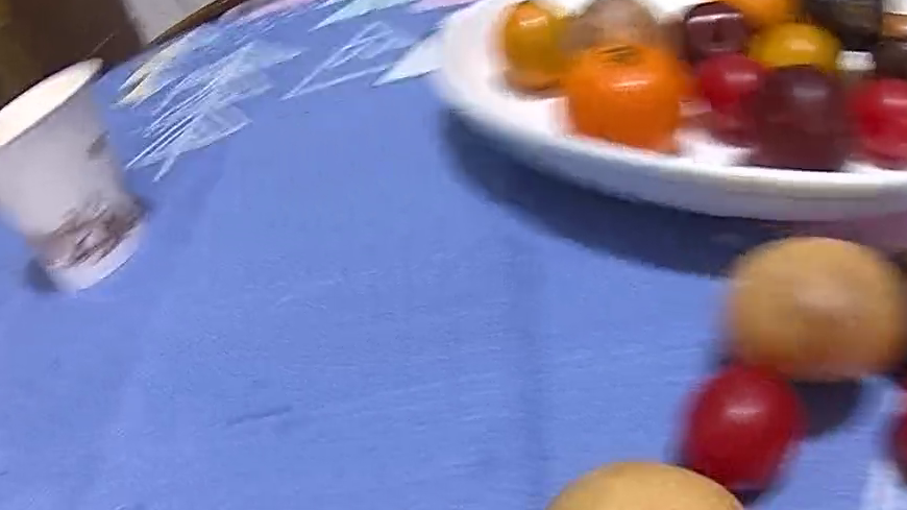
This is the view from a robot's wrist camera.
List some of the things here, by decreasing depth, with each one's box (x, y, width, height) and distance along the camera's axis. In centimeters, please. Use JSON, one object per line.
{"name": "dark brown fruit", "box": [680, 1, 72, 65], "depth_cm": 22.4}
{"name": "orange fruit", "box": [750, 23, 91, 51], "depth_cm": 20.6}
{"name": "red tomato", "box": [695, 53, 71, 91], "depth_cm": 20.2}
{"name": "orange fruit", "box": [562, 44, 126, 107], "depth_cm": 18.8}
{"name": "dark brown fruit", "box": [754, 66, 99, 105], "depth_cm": 16.8}
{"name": "red tomato", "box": [683, 364, 123, 130], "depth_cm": 12.2}

